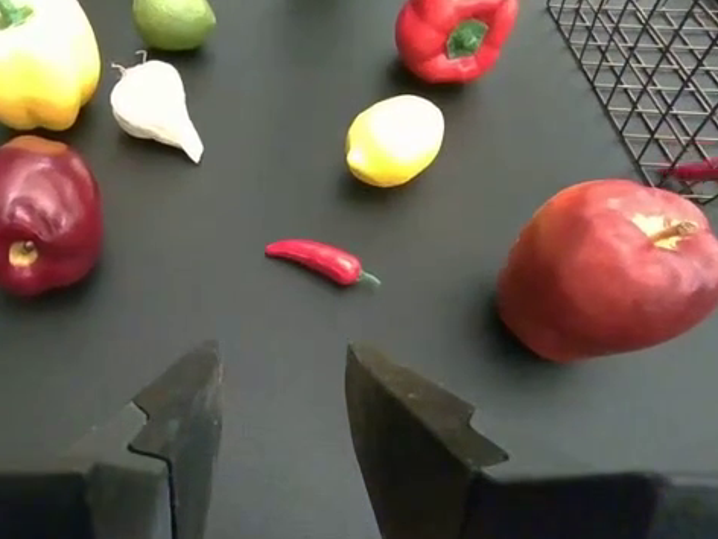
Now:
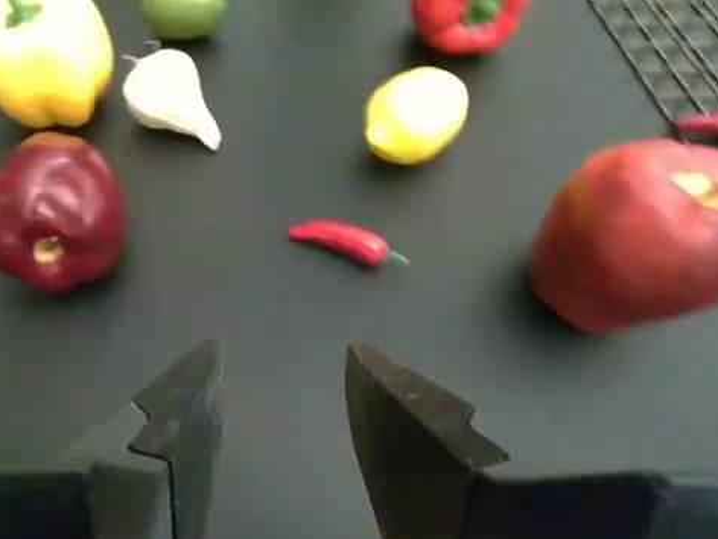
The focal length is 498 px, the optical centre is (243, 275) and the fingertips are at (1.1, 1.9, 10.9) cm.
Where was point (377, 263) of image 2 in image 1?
[350, 283]
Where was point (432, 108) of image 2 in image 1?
[410, 136]
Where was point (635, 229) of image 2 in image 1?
[594, 264]
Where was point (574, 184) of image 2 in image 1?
[540, 218]
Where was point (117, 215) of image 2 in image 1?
[96, 222]
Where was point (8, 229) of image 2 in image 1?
out of view
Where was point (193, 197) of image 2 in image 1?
[174, 207]
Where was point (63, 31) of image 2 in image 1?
[51, 36]
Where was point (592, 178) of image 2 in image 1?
[557, 214]
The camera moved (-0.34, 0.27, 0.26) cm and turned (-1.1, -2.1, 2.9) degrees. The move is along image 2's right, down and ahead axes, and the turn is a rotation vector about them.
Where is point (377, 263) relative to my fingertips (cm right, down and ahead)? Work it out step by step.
Match in image 1: (350, 283)
Lens distortion: small
Without the rotation = (350, 283) rotated by (1.1, 2.1, -2.9) degrees = (369, 268)
Shift in x = 369 - 377 = -8 px, too small to triangulate
Estimated depth: about 26.5 cm
Right of the camera = (x - centre x) * depth / focal length = (377 - 243) * 26.5 / 498 = 7.1 cm
Down from the camera = (y - centre y) * depth / focal length = (263 - 275) * 26.5 / 498 = -0.6 cm
Offset = (right, down, depth) - fingertips = (7.1, -0.6, 26.5) - (1.1, 1.9, 10.9) = (6.0, -2.5, 15.6) cm
Between the fingers? no
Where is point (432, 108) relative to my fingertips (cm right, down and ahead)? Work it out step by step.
Match in image 1: (410, 136)
Lens distortion: small
Without the rotation = (410, 136) rotated by (1.1, 2.1, -2.9) degrees = (424, 115)
Shift in x = 424 - 432 = -8 px, too small to triangulate
Estimated depth: about 27.6 cm
Right of the camera = (x - centre x) * depth / focal length = (432 - 243) * 27.6 / 498 = 10.5 cm
Down from the camera = (y - centre y) * depth / focal length = (108 - 275) * 27.6 / 498 = -9.3 cm
Offset = (right, down, depth) - fingertips = (10.5, -9.3, 27.6) - (1.1, 1.9, 10.9) = (9.4, -11.2, 16.7) cm
Between the fingers? no
